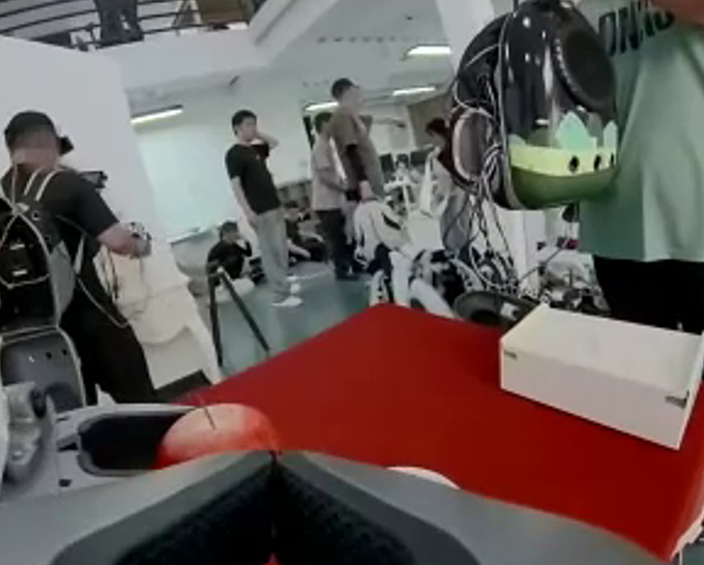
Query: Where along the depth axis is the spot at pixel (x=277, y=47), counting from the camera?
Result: 340.2 cm or so.
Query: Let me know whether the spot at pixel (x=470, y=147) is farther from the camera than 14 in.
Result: Yes.
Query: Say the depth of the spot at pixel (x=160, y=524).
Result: 5.9 cm from the camera.
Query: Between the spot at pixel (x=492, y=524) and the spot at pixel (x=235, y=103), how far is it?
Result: approx 523.5 cm
